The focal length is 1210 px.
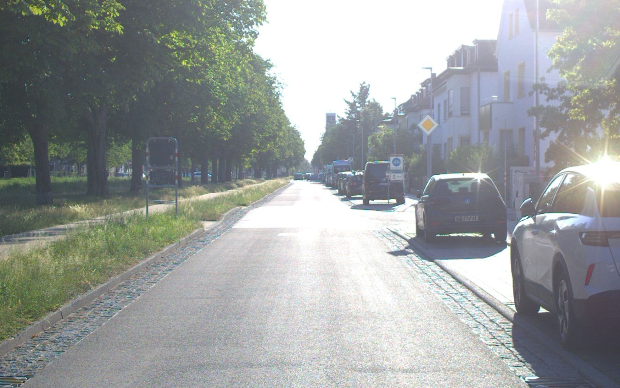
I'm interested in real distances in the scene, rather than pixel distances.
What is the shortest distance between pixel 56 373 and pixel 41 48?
23362 mm

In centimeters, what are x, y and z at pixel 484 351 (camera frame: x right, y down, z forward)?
(158, 141, 1096)

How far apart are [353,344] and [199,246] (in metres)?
13.9

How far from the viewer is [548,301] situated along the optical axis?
12008 mm

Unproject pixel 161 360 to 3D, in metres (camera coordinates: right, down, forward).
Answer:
(-1.25, 1.39, 10.21)

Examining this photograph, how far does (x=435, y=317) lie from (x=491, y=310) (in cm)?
125

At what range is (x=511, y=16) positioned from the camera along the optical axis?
60.2 meters

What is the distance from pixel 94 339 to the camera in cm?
1152

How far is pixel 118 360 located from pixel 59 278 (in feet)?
12.2

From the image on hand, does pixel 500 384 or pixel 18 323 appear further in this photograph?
pixel 18 323

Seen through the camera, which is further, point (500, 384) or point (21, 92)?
point (21, 92)

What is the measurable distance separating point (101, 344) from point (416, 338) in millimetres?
3000

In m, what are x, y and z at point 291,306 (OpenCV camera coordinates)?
(-0.22, 1.29, 14.03)

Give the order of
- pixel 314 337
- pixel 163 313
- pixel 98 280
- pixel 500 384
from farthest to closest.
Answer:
pixel 98 280 → pixel 163 313 → pixel 314 337 → pixel 500 384

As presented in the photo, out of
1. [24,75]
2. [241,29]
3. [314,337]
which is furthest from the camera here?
[241,29]

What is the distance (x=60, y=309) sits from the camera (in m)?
13.1

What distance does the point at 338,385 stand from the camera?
8974mm

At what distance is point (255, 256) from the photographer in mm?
21546

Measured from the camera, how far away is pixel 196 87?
57.1 m

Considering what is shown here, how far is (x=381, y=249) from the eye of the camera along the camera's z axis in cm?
2400

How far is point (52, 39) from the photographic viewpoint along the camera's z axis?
31.0 meters

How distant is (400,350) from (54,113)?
26.0 metres

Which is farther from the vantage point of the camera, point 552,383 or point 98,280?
point 98,280
